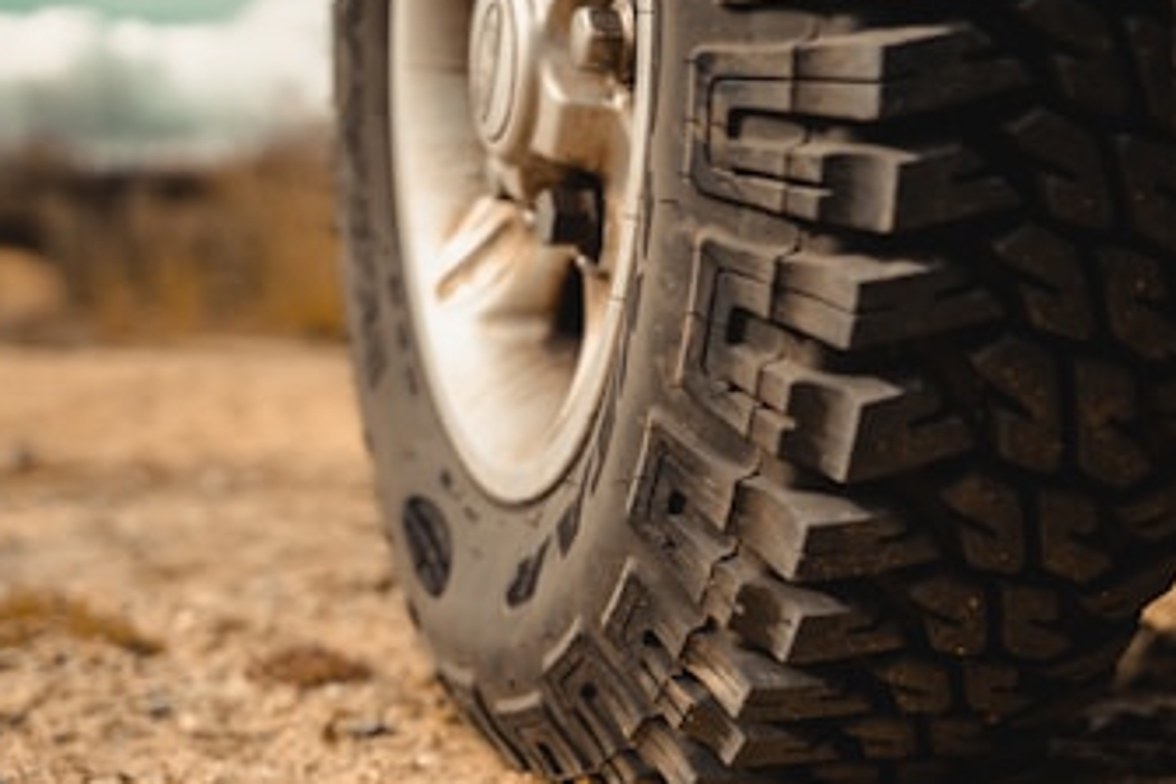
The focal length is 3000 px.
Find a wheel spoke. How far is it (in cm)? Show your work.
Pixel: (502, 264)
Opposite edges: (442, 246), (565, 288)
Apparent span = √((565 − 442)² + (288 − 246)²) = 130 px
Real span ≈ 6.9 cm
Distance from the camera = focal length × real span / apparent span = 3000 × 6.9 / 130 = 159.2 cm
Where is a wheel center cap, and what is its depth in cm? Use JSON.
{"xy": [495, 61], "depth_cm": 144.6}
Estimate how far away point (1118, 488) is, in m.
1.252
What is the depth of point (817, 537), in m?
1.223
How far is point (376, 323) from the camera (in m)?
1.657
